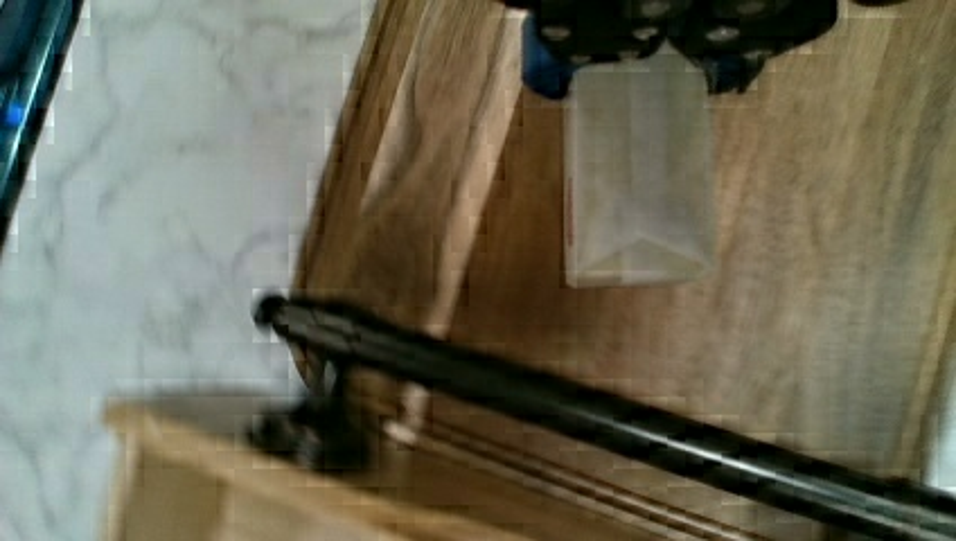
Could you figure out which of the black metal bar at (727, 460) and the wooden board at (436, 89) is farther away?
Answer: Of the black metal bar at (727, 460) and the wooden board at (436, 89), the more distant from the viewpoint is the wooden board.
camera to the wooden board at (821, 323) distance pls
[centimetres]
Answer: The camera is separated from the wooden board at (821, 323) by 31.6 centimeters.
